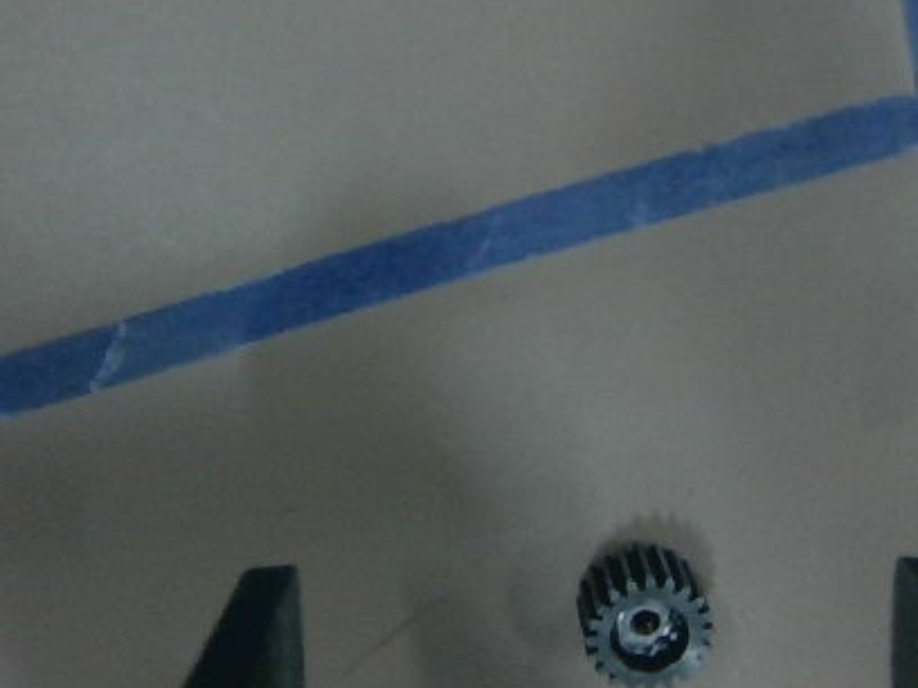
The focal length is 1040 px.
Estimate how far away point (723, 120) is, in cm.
16.4
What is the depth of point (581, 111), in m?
0.162
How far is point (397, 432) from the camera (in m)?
0.172
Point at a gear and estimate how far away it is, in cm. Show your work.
Position in the image: (646, 623)
Edges: (630, 545), (658, 684)
Apparent size = sqrt((658 - 630)^2 + (684 - 545)^2) = 142 px
Real size ≈ 2.3 cm
Depth = focal length * real size / apparent size = 1040 * 2.3 / 142 = 16.8 cm
